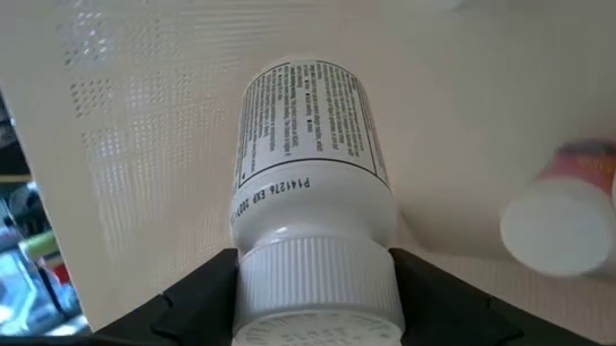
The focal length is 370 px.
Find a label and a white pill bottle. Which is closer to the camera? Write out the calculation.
Label: pixel (306, 120), depth: about 10.5 cm
White pill bottle: pixel (319, 313), depth: about 7.7 cm
Comparison: 7.7 < 10.5
Answer: white pill bottle
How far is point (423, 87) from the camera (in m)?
0.239
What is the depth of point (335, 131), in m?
0.103
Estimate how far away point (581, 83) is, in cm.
18.5
